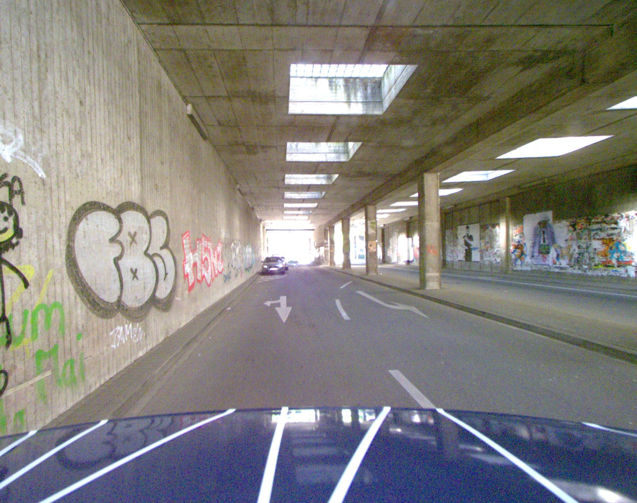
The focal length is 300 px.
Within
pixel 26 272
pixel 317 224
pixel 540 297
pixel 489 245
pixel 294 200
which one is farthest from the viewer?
pixel 317 224

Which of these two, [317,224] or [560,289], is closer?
[560,289]

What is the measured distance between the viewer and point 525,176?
15.3 meters

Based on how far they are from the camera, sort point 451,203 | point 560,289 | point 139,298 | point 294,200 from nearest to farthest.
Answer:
point 139,298 → point 560,289 → point 294,200 → point 451,203

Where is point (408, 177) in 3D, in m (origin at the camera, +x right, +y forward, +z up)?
(3.38, 12.27, 2.87)

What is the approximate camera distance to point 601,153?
12.0m

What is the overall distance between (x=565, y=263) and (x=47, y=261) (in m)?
19.3

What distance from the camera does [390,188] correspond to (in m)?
14.3

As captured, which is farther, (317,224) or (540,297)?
(317,224)

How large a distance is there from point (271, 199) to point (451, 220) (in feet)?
49.2

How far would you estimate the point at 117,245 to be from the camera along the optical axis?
143 inches

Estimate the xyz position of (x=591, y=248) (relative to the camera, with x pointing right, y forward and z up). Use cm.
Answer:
(1160, 1446, 10)

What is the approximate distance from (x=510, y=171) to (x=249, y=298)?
1216 cm

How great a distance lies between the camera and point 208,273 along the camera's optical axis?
8299mm

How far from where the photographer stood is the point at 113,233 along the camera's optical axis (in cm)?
349

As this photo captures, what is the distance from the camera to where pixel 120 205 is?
3.73m

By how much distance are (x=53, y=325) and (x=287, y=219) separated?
27659mm

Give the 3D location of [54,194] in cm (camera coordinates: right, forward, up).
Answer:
(-250, 258, 54)

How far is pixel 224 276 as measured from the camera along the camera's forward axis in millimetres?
10700

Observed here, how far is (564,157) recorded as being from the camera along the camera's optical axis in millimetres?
12020

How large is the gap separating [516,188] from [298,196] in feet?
40.1

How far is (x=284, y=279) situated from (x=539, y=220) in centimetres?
1405

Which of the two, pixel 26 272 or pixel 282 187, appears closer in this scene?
pixel 26 272
